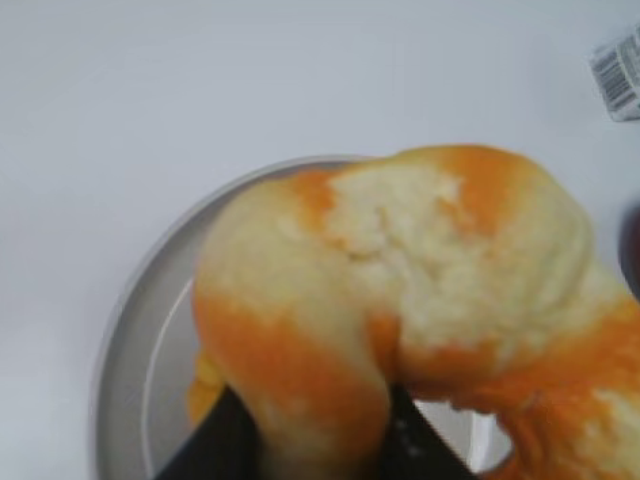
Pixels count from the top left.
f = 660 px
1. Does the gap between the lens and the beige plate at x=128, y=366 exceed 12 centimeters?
yes
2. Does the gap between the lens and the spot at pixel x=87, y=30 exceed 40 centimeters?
no
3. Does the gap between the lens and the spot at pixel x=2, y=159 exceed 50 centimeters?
no
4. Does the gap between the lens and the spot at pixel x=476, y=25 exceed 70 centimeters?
no
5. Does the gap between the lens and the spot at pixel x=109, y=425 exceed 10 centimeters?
yes
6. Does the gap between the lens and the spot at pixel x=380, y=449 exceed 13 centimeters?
no
